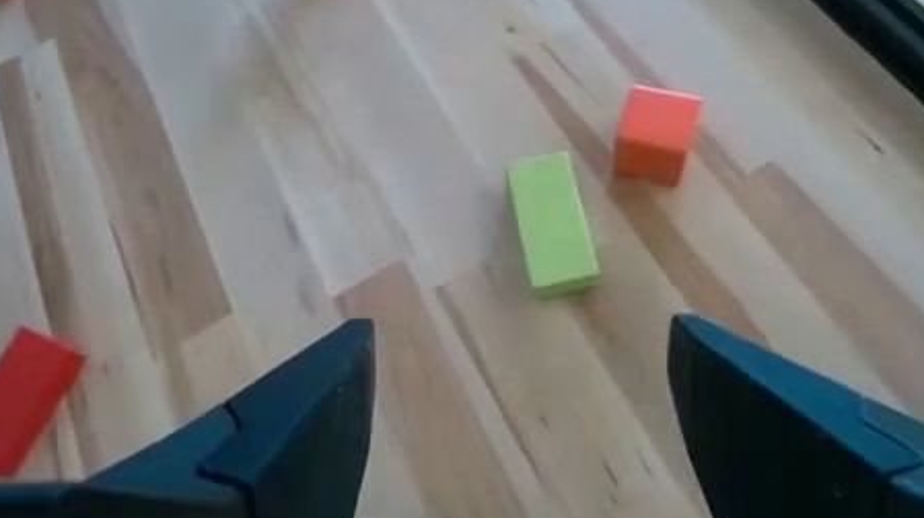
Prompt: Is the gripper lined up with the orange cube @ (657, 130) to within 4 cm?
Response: No

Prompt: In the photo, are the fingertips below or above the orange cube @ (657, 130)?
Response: Below

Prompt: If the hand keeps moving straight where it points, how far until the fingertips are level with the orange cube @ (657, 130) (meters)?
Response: 0.185 m

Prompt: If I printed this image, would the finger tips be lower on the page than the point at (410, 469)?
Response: No

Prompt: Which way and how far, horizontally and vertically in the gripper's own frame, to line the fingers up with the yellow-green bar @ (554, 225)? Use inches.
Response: 1.1 in to the right, 1.7 in down

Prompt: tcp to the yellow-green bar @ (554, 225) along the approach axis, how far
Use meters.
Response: 0.178 m

